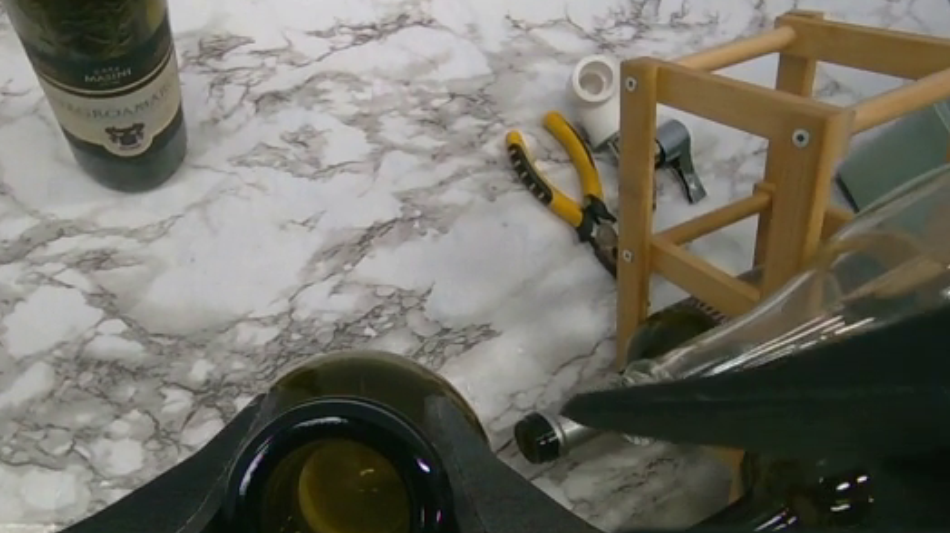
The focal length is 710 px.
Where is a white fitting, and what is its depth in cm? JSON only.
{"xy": [595, 77], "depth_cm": 51.9}
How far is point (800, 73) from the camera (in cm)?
41.7
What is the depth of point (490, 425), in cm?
47.7
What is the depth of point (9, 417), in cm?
42.0
